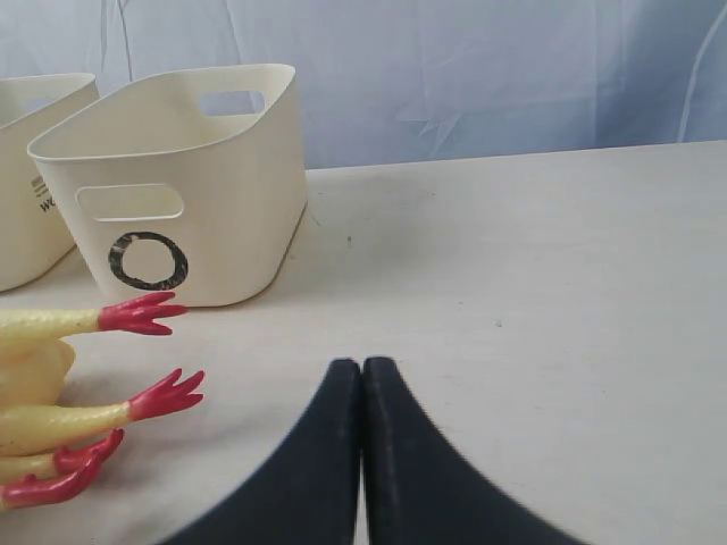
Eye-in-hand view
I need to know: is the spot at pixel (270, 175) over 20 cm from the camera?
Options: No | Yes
Yes
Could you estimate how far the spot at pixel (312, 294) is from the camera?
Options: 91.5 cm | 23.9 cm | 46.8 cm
46.8 cm
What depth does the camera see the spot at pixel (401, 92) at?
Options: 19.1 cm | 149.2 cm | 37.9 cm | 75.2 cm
75.2 cm
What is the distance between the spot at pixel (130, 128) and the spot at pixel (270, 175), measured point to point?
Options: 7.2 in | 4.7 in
7.2 in
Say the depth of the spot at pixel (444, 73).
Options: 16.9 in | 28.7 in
28.7 in
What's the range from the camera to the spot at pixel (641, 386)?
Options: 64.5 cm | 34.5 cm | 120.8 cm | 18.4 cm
34.5 cm
